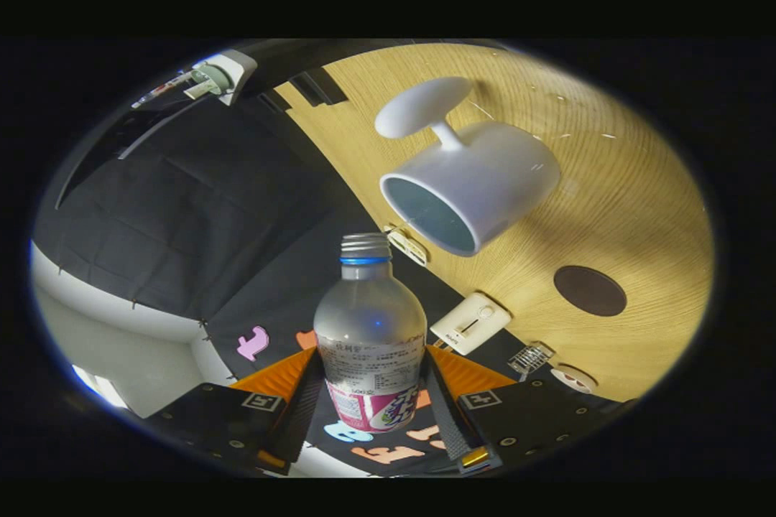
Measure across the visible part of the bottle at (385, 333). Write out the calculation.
True size ≈ 5.6 cm
Edge pixels: (315, 333), (425, 333)
Apparent size = 425 - 315 = 110 px
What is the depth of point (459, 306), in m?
0.48
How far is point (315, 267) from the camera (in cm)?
98.7
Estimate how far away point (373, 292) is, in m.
0.11
